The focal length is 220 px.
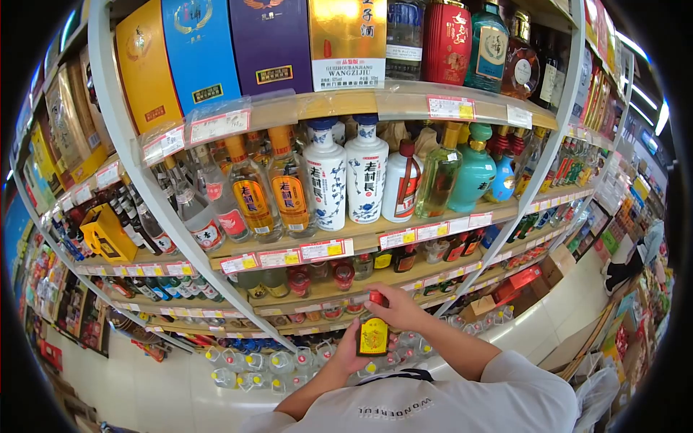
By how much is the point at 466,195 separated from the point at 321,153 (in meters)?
0.360

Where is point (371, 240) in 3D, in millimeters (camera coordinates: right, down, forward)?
(58, 50, 484)

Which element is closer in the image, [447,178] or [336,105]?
[336,105]

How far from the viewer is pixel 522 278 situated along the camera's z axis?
3.698 ft

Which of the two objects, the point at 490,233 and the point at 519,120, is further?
the point at 490,233

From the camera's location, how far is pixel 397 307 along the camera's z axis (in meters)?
0.406

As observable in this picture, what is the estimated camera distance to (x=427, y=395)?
238mm

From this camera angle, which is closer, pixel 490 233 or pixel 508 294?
pixel 490 233

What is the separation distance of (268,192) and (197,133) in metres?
0.193

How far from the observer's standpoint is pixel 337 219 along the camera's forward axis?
0.467m

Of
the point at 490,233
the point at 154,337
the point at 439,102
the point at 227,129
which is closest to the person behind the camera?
the point at 227,129

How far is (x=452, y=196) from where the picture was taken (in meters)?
0.502

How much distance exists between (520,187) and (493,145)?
16.6 centimetres

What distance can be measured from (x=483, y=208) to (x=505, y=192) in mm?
81

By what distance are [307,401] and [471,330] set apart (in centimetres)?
133.5

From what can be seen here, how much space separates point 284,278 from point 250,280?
10.9 cm

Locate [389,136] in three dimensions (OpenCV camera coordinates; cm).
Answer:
(10.1, -18.3, 46.8)

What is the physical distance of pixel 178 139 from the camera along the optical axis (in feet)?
0.758

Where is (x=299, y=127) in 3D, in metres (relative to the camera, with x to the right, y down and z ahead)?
(-0.093, -0.186, 0.425)

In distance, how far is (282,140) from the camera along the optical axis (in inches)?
12.78

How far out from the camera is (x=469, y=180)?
1.510ft

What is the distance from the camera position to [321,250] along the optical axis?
467 mm

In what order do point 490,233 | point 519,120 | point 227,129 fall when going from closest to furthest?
point 227,129, point 519,120, point 490,233
